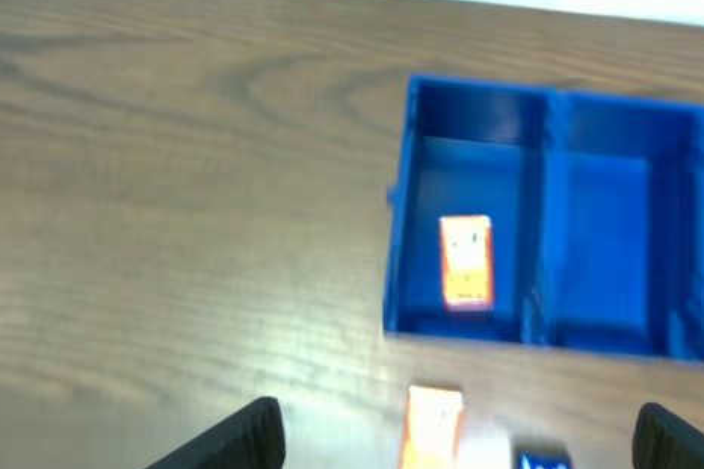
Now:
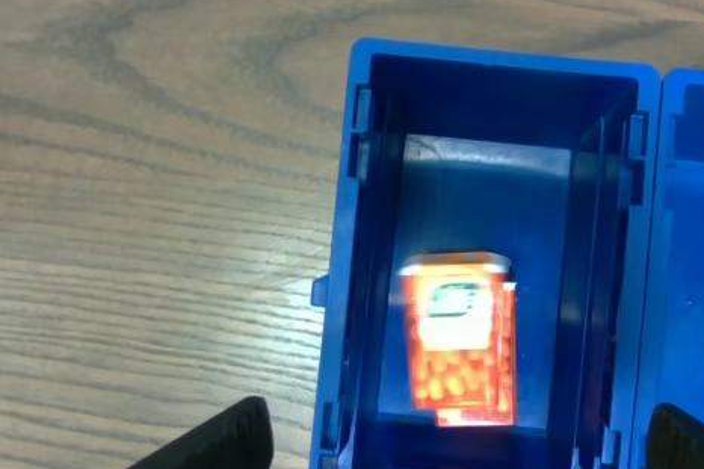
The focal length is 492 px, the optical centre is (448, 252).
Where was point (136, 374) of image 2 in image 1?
[252, 282]
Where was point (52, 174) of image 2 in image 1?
[203, 161]
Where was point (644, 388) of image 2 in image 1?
[556, 238]
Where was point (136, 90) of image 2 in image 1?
[259, 112]
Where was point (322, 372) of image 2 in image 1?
[394, 232]
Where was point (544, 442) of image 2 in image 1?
[511, 317]
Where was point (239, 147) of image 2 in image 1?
[322, 146]
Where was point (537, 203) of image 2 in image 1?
[503, 178]
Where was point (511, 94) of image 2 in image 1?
[487, 106]
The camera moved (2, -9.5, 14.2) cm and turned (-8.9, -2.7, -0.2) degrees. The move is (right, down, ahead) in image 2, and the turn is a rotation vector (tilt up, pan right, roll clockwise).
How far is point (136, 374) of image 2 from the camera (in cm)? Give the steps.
In image 1: (252, 282)
Lens distortion: small
Corrected for the turn = (252, 282) rotated by (8.9, 2.7, 0.2) degrees = (278, 205)
Disparity in y = 205 - 374 = -169 px
Pixels from centre = 205 - 252 = -47 px
Depth = (focal length * move down - pixels from centre * move ahead) / disparity = (492 * (-9.5) - (-47) * 14.2) / (-169) = (-4674 - (-667.4)) / (-169) = -4006.6 / (-169) = 23.7 cm
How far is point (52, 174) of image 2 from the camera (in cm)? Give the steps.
In image 1: (203, 161)
Lens distortion: small
Corrected for the turn = (203, 161) rotated by (8.9, 2.7, 0.2) degrees = (222, 81)
Disparity in x = 222 - 52 = 170 px
Pixels from centre = 222 - 448 = -226 px
Depth = (focal length * move right - pixels from centre * move ahead) / disparity = (492 * 2 - (-226) * 14.2) / 170 = (984 - (-3209.2)) / 170 = 4193.2 / 170 = 24.7 cm
